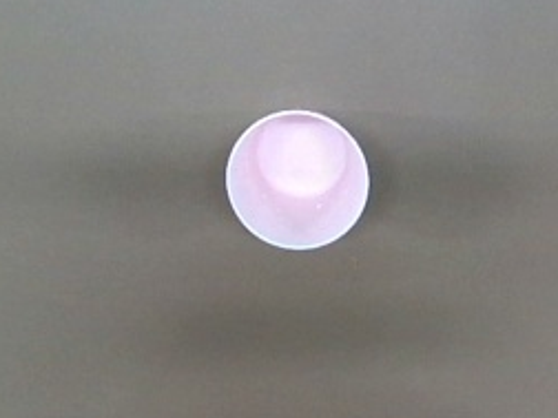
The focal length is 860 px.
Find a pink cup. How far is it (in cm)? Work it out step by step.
Location: (300, 178)
Opposite edges: (226, 181), (368, 181)
Apparent size = 368 - 226 = 142 px
Real size ~ 8.1 cm
Distance = focal length * real size / apparent size = 860 * 8.1 / 142 = 49.1 cm
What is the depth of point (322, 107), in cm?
52.9
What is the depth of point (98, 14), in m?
0.505
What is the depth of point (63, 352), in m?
0.577
